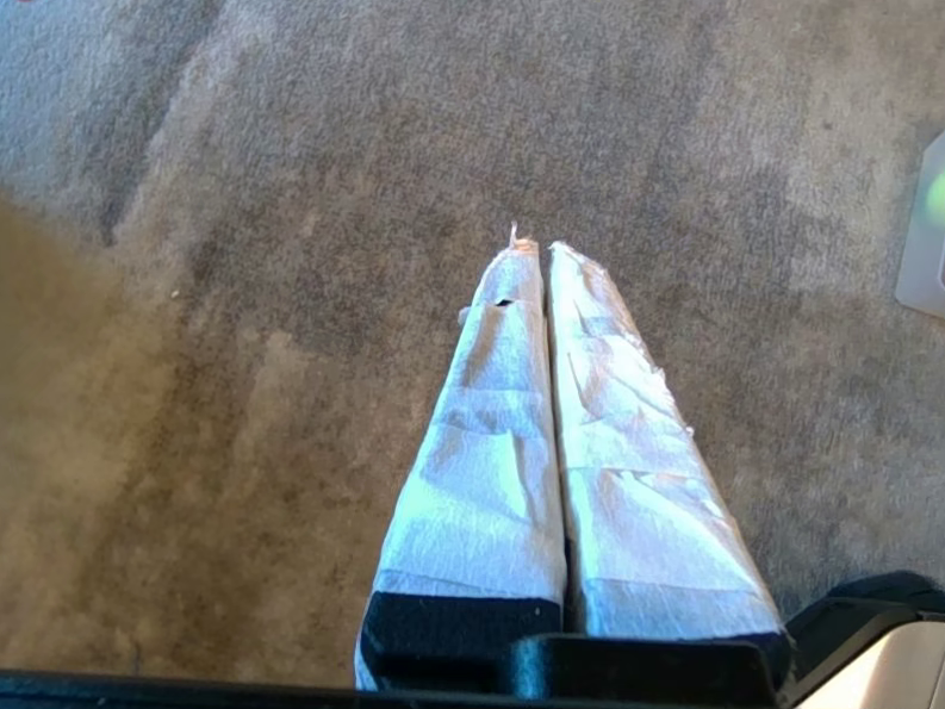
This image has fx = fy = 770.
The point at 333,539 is 0 millimetres above the floor.
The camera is 645 millimetres above the floor.
